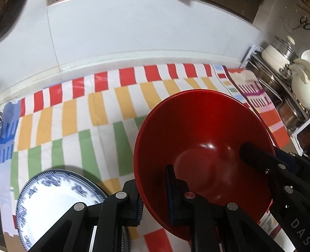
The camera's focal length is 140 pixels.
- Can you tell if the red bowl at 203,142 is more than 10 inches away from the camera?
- No
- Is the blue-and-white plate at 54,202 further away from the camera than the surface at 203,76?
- No
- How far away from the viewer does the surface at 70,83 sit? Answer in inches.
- Close to 12.1 inches.
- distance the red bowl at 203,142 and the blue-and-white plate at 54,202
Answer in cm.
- It comes to 24.6 centimeters.
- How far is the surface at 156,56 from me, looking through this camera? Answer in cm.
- Maybe 37.8 centimeters.
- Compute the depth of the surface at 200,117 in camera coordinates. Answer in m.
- Around 0.127 meters.
